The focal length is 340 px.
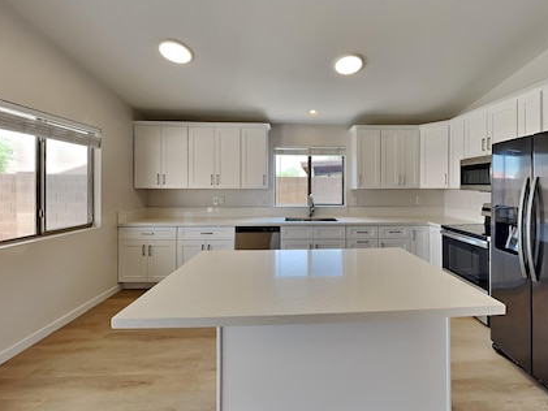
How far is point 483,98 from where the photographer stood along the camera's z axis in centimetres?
377

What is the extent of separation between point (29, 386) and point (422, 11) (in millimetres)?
3727

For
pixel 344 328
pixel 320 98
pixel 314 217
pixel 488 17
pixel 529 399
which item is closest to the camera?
pixel 344 328

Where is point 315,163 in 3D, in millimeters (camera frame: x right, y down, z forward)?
(621, -615, 4789)

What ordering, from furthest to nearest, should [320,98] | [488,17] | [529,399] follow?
[320,98] > [488,17] > [529,399]

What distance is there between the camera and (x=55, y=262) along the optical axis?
10.3ft

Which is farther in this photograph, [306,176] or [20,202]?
[306,176]

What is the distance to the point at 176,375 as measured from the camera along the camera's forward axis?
7.82 feet

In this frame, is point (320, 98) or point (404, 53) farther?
point (320, 98)

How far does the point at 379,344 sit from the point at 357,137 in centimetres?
342

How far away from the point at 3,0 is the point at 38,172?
128 cm

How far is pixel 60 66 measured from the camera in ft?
10.1

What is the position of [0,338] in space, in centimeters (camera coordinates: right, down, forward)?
(-191, 94, 260)

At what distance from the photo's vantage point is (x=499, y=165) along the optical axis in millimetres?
2270

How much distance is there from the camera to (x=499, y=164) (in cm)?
227

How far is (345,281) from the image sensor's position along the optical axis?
1.43 meters

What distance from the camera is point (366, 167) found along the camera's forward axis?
4.36m

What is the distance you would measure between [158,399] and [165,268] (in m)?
2.16

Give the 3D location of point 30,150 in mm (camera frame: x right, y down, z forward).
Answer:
(-1984, -462, 2969)

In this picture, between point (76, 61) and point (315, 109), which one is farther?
point (315, 109)

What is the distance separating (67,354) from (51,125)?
188 cm

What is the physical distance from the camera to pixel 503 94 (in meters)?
3.42

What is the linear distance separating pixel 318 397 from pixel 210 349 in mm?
1590
